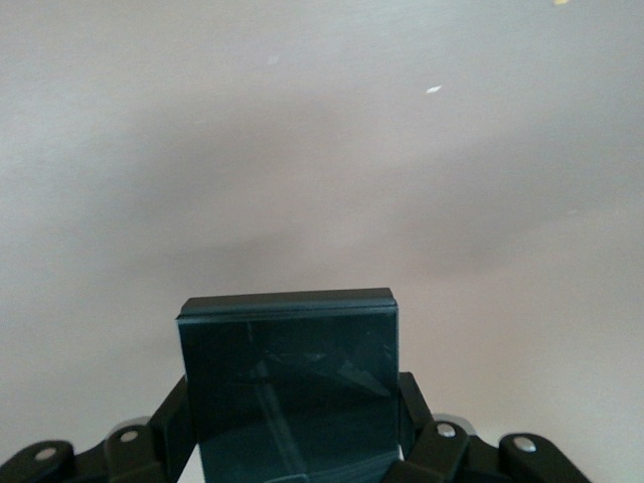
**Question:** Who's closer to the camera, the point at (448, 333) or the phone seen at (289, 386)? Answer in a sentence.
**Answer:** Of the point at (448, 333) and the phone seen at (289, 386), the one in front from the camera's view is the phone seen at (289, 386).

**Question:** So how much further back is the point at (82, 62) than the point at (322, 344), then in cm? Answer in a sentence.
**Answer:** The depth gap between the point at (322, 344) and the farther point at (82, 62) is 9.4 centimeters.

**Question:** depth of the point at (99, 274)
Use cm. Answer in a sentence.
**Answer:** The point at (99, 274) lies at roughly 27.5 centimeters from the camera.

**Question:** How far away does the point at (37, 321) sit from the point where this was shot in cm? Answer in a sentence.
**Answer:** In camera coordinates, the point at (37, 321) has a depth of 28.8 centimeters.

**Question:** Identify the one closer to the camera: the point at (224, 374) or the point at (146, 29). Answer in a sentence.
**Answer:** Of the point at (224, 374) and the point at (146, 29), the shallower in depth is the point at (224, 374).

